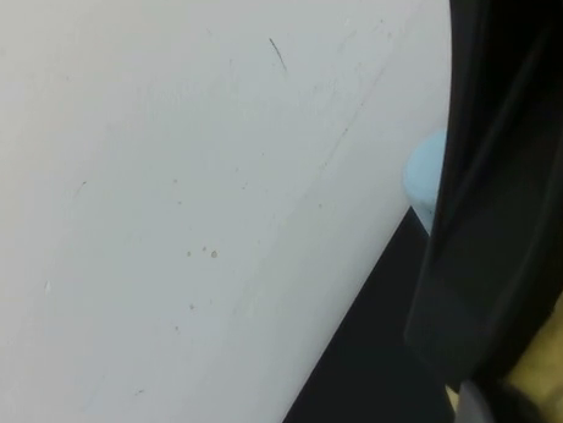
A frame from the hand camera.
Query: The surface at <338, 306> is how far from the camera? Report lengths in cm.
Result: Somewhere near 62.0 centimeters.
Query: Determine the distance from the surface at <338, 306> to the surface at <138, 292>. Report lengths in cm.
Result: That's roughly 18.8 centimeters.
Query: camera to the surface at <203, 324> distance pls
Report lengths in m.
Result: Somewhere near 0.539 meters.
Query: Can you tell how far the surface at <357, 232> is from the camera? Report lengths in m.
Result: Somewhere near 0.618 meters.
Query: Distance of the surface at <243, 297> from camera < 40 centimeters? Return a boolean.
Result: false
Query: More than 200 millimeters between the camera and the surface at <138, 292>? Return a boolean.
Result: true
